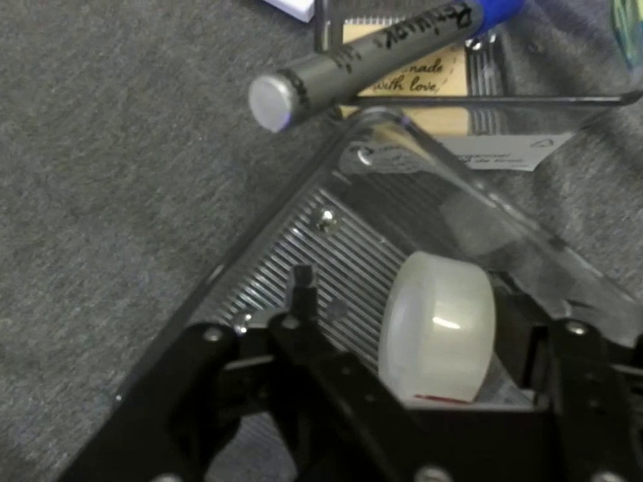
Could you estimate how far the grey-blue marker located at x=382, y=59 is from the camera, in millimetres? A rough figure will do. Tell me briefly.
160 mm, roughly.
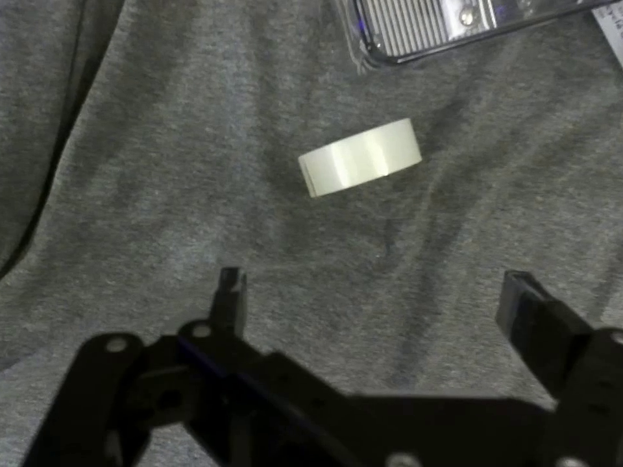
Could you estimate how far point x=518, y=102 is from the camera, in millimetres? A rough figure will do. Tell me briefly.
251 mm, roughly.
